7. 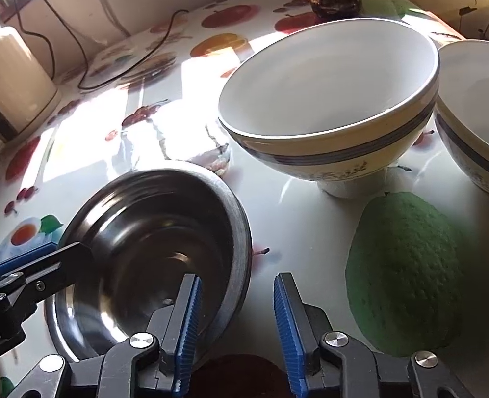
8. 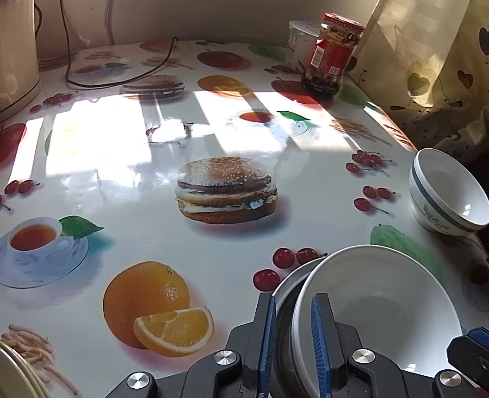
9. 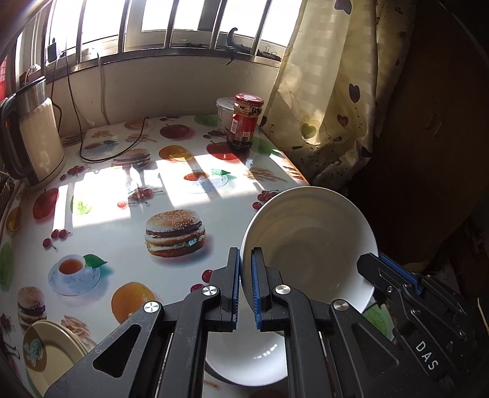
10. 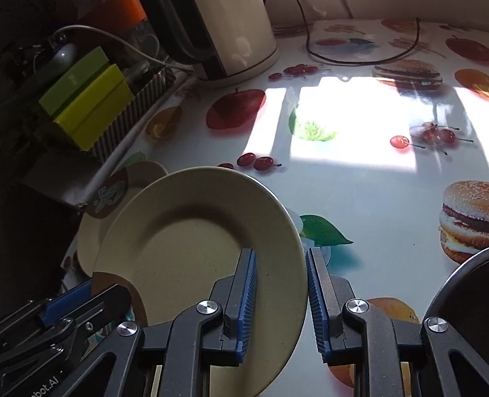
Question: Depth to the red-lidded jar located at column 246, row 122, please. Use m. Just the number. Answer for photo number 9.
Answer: 0.390

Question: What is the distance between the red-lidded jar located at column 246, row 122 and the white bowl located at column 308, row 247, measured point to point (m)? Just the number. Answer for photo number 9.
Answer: 0.327

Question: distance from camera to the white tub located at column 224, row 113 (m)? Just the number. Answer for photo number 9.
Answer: 0.441

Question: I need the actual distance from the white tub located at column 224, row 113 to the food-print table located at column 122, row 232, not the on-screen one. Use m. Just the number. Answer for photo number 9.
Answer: 0.369

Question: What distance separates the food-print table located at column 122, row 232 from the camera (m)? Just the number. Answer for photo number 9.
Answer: 0.245

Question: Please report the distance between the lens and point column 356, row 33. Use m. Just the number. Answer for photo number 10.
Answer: 0.356

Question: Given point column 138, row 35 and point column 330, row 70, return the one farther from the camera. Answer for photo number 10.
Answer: point column 138, row 35

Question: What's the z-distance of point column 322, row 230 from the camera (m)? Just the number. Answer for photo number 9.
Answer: 0.155

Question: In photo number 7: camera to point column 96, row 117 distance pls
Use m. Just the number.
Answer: 0.335

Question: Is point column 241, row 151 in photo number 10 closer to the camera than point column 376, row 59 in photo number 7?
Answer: no

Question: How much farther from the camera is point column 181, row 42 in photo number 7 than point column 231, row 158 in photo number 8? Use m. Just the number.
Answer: 0.102

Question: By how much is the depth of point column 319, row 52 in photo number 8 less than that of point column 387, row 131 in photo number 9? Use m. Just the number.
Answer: 0.296

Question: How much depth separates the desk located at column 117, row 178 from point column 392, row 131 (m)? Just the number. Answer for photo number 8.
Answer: 0.152

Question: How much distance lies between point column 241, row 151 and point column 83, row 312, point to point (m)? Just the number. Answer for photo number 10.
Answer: 0.212

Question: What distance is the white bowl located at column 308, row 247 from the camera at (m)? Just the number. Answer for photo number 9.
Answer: 0.157

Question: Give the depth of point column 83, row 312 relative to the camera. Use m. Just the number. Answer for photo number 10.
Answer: 0.122

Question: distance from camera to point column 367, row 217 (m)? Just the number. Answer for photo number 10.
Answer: 0.185

